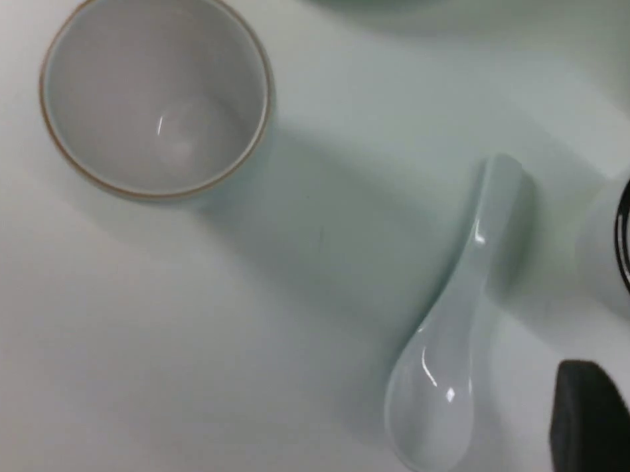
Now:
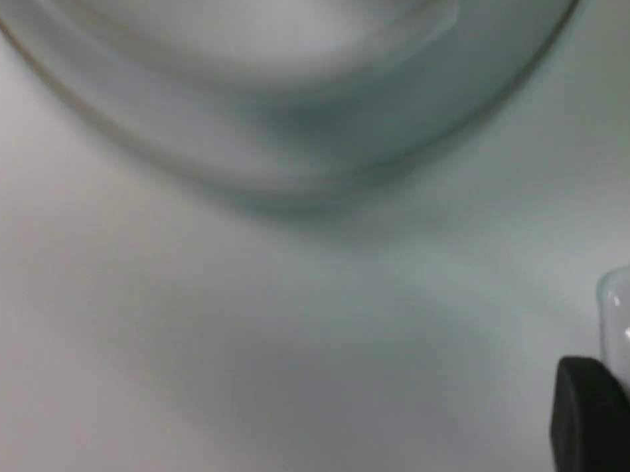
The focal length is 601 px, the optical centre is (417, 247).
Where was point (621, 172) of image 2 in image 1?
[549, 46]
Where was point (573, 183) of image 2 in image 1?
[520, 49]
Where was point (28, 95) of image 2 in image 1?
out of view
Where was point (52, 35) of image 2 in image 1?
out of view
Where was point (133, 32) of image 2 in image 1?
out of view
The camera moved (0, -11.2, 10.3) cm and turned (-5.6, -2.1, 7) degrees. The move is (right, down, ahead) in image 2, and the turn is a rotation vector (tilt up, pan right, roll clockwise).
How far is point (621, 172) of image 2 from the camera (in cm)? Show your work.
In image 1: (549, 46)
Lens distortion: small
With the camera's turn undone = (549, 46) rotated by (5.6, 2.1, -7) degrees = (548, -41)
Shift in y = -41 - 172 = -213 px
Pixels from centre = -41 - 247 = -288 px
Depth = (focal length * move down - pixels from centre * move ahead) / shift = (601 * (-11.2) - (-288) * 10.3) / (-213) = (-6731.2 - (-2966.4)) / (-213) = -3764.8 / (-213) = 17.7 cm
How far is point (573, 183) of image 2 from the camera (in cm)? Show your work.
In image 1: (520, 49)
Lens distortion: small
With the camera's turn undone = (520, 49) rotated by (5.6, 2.1, -7) degrees = (518, -33)
Shift in y = -33 - 183 = -216 px
Pixels from centre = -33 - 247 = -280 px
Depth = (focal length * move down - pixels from centre * move ahead) / shift = (601 * (-11.2) - (-280) * 10.3) / (-216) = (-6731.2 - (-2884)) / (-216) = -3847.2 / (-216) = 17.8 cm
